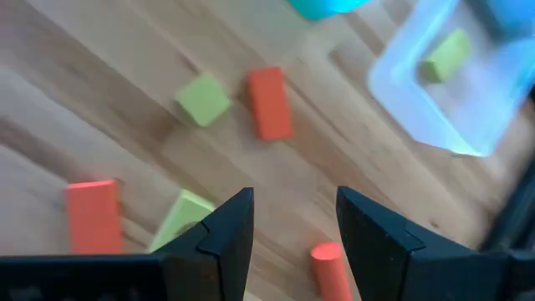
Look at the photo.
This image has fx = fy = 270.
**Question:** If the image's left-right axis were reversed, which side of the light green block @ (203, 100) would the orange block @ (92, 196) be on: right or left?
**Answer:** right

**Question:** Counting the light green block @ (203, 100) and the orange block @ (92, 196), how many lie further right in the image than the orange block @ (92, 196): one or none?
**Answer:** one

